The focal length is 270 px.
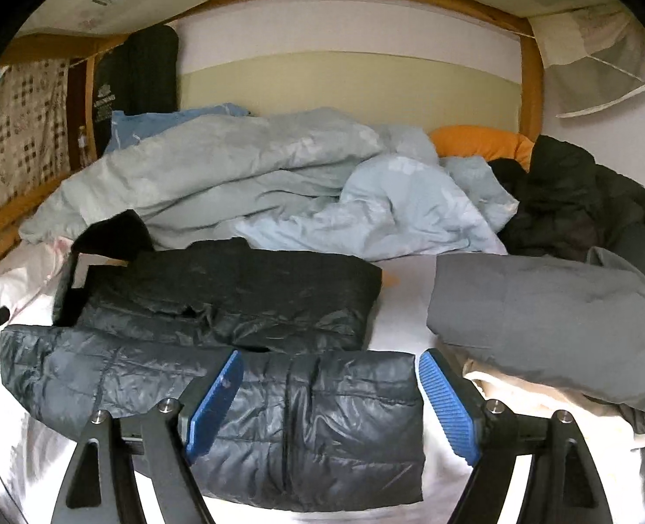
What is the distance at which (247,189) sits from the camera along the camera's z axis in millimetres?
617

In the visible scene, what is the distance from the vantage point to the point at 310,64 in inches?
32.04

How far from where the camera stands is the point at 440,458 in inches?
7.18

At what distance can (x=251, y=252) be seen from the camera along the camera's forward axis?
44.4 centimetres

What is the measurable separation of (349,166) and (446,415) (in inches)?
26.89

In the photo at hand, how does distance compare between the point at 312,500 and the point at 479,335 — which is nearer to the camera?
the point at 312,500

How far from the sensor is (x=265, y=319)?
333mm

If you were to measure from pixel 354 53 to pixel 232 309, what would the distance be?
0.994 meters

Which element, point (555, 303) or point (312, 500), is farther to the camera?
point (555, 303)

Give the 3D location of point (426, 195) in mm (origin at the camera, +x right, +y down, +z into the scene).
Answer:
(223, -145, 536)

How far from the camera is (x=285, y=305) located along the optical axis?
1.146 ft

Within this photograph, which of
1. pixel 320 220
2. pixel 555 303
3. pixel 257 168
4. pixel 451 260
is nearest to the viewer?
pixel 555 303

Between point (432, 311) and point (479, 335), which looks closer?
point (479, 335)

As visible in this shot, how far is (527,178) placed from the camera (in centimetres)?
52.4

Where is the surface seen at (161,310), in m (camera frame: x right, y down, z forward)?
(-0.243, 0.069, 0.346)

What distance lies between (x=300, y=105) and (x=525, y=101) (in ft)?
3.247

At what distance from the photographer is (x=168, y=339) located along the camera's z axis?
11.78 inches

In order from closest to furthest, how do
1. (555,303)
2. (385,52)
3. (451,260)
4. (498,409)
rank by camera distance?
(498,409)
(555,303)
(451,260)
(385,52)

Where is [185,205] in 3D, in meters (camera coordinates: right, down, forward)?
(-0.344, -0.146, 0.603)

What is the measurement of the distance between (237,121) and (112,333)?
68.5 cm

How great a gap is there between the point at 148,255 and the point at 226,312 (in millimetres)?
267

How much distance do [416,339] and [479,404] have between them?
10.77 inches

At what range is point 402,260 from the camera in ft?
1.670
